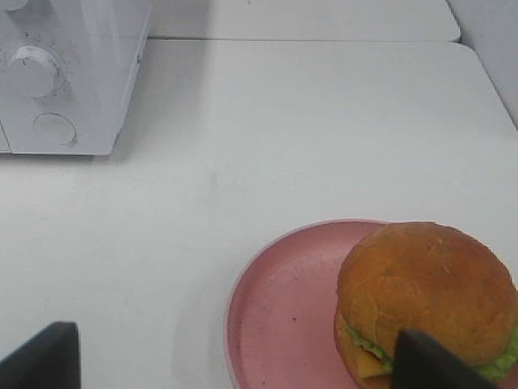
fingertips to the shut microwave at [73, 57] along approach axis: 37.1 centimeters
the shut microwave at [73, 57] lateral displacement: Left 12.7 centimeters
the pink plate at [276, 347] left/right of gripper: Right
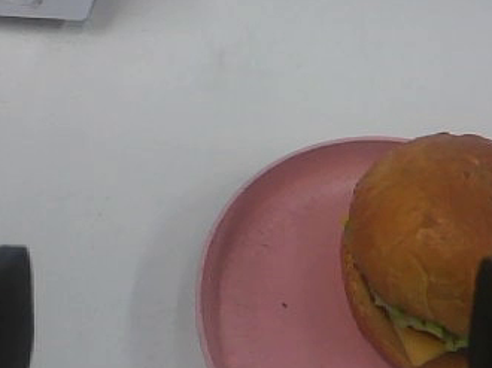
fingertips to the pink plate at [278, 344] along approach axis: 19.9 centimeters
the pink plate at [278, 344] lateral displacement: Right 1.2 centimeters
